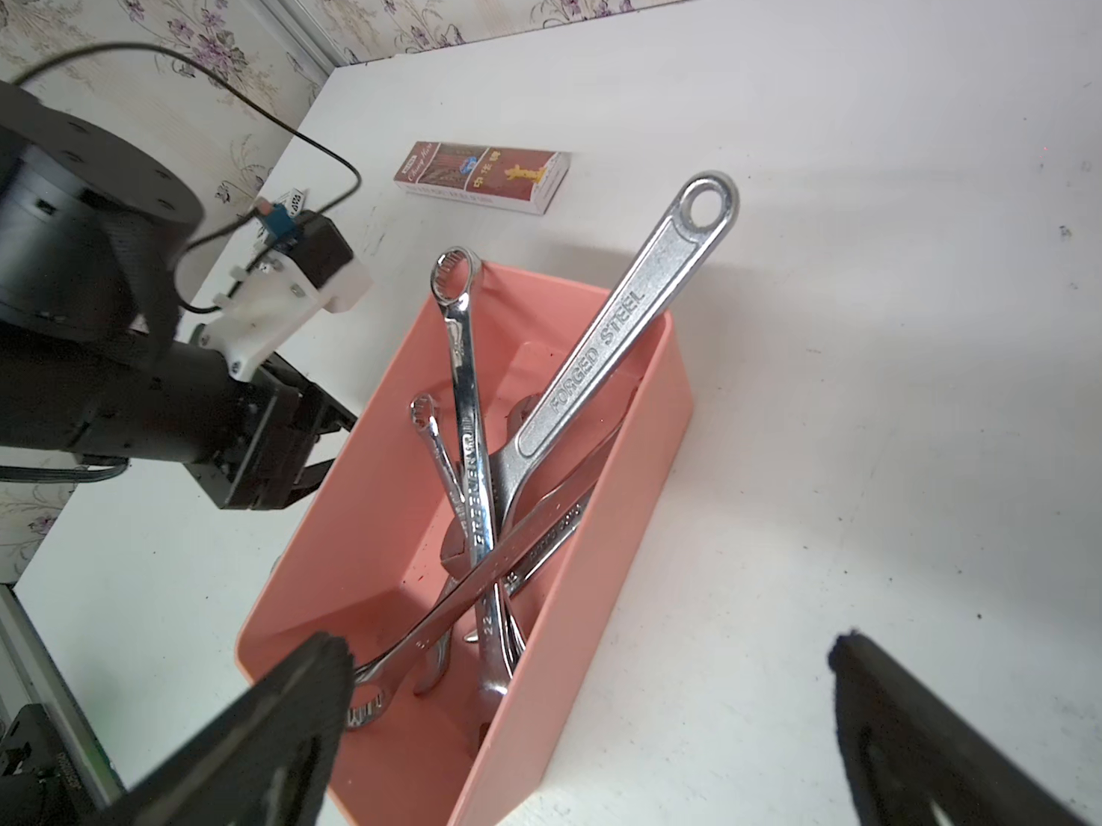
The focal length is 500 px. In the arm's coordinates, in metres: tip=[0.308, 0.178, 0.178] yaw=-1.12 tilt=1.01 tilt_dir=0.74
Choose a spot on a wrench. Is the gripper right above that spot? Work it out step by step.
Wrench: pixel (386, 671)
Where the gripper would land: (730, 661)
Offset right in the picture ~ -0.167 m
Offset up in the picture ~ -0.006 m
Picture right, in the arm's axes = (cos(yaw), sin(yaw)) = (cos(-1.12), sin(-1.12)) = (0.436, -0.900)
Picture up, in the arm's axes = (-sin(yaw), cos(yaw)) = (0.900, 0.436)
Move = offset right * picture right + offset up * picture up = -0.167 * (0.436, -0.900) + (-0.006) * (0.900, 0.436) = (-0.078, 0.148) m
Goal = tip + move = (0.308, 0.178) + (-0.078, 0.148) = (0.230, 0.326) m
Distance to move = sqrt((-0.078)**2 + 0.148**2) = 0.167 m
Lined up (within 0.02 m)? 0.167 >= 0.02, so no
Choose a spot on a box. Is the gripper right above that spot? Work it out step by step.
Box: pixel (495, 176)
Where the gripper would land: (730, 661)
Offset right in the picture ~ -0.149 m
Offset up in the picture ~ 0.346 m
Picture right, in the arm's axes = (cos(yaw), sin(yaw)) = (cos(-1.12), sin(-1.12)) = (0.436, -0.900)
Picture up, in the arm's axes = (-sin(yaw), cos(yaw)) = (0.900, 0.436)
Move = offset right * picture right + offset up * picture up = -0.149 * (0.436, -0.900) + 0.346 * (0.900, 0.436) = (0.246, 0.285) m
Goal = tip + move = (0.308, 0.178) + (0.246, 0.285) = (0.554, 0.463) m
Distance to move = sqrt(0.246**2 + 0.285**2) = 0.376 m
Lined up (within 0.02 m)? 0.376 >= 0.02, so no
